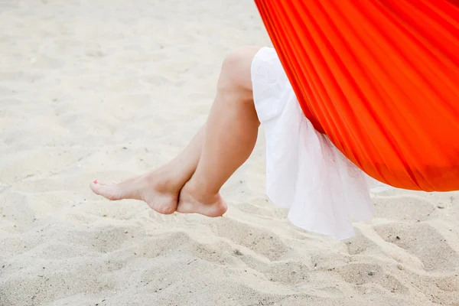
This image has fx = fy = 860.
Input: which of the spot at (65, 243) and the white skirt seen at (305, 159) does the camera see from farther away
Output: The spot at (65, 243).
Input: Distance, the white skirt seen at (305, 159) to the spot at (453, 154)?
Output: About 0.35 m.
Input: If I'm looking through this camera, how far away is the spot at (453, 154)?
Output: About 1.89 m.
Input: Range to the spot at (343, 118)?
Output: About 1.94 m.
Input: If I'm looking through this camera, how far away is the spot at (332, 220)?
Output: About 2.06 m.
